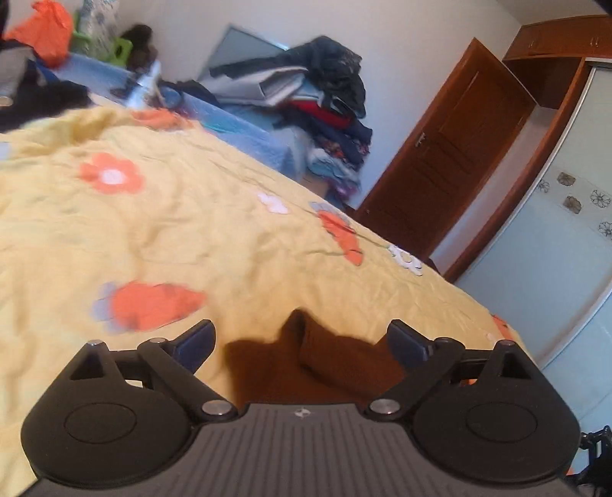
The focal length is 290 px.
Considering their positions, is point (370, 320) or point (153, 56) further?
point (153, 56)

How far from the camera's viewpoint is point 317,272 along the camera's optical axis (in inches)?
14.89

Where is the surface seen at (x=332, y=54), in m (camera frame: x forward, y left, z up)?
(1.623, -0.208, 1.372)

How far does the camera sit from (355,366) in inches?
10.09

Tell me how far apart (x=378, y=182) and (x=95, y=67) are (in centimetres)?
220.1

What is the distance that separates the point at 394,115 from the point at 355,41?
0.701 m

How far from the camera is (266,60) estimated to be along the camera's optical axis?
64.63 inches

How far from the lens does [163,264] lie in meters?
0.242

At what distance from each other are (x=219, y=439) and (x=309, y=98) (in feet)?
6.095

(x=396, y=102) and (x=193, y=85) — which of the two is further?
(x=396, y=102)

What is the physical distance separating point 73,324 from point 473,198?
9.363ft

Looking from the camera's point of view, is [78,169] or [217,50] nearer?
[78,169]

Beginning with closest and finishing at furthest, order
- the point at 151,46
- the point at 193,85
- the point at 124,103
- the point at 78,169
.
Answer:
the point at 78,169, the point at 124,103, the point at 193,85, the point at 151,46

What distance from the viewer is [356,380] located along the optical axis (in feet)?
0.784

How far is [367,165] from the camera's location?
90.20 inches

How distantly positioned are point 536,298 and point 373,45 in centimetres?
207.6

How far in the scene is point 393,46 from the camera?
1762 mm

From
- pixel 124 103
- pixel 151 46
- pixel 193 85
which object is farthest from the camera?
pixel 151 46

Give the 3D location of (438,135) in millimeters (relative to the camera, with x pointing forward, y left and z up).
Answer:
(2097, -1154, 1013)

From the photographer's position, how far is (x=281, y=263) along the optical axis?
34.8 cm

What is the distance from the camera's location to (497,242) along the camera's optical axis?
129.8cm

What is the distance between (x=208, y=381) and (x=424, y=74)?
2516mm

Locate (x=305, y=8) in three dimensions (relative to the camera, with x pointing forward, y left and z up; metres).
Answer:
(1.646, -0.024, 1.934)
